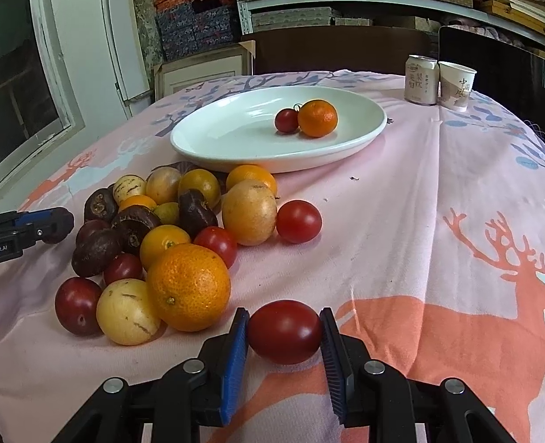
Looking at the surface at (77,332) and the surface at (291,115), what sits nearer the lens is the surface at (77,332).
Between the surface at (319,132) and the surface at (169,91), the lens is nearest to the surface at (319,132).
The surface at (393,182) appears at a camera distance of 0.224 m.
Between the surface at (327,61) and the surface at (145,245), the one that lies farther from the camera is the surface at (327,61).
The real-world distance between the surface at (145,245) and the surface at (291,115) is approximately 0.223 m.
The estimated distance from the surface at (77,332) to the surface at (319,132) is 0.288 m.
